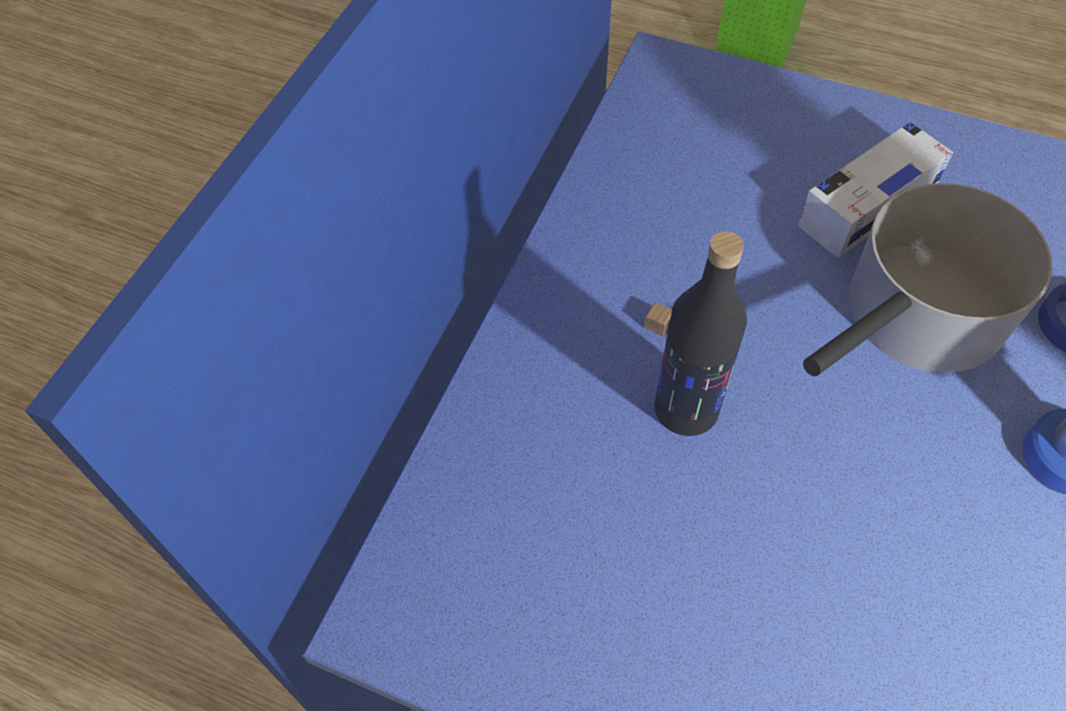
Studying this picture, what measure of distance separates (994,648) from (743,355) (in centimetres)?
41.2

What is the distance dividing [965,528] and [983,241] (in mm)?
374

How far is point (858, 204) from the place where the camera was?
119.9 centimetres

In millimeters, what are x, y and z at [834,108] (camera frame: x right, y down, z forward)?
(436, -356, 1387)

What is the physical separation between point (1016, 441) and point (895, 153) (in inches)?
15.66

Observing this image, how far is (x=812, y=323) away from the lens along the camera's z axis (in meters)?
1.187

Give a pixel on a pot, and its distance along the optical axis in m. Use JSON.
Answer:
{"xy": [946, 271], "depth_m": 1.221}

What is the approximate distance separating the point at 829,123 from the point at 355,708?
42.87 inches

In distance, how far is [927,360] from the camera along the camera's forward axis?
112.9cm

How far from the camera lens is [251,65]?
269.2cm

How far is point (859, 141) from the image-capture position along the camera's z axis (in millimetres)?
1351

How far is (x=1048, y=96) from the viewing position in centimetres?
258.1

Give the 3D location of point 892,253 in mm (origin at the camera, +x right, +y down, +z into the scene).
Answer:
(463, -131, 1238)

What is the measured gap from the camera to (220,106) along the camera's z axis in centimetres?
260.6

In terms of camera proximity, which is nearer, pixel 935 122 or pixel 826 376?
pixel 826 376

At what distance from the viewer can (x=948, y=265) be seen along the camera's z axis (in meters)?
1.227

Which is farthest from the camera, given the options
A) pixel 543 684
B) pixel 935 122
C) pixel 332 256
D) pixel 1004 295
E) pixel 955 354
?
pixel 935 122

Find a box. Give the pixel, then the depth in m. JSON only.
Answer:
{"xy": [870, 186], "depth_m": 1.214}

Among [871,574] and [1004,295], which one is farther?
[1004,295]
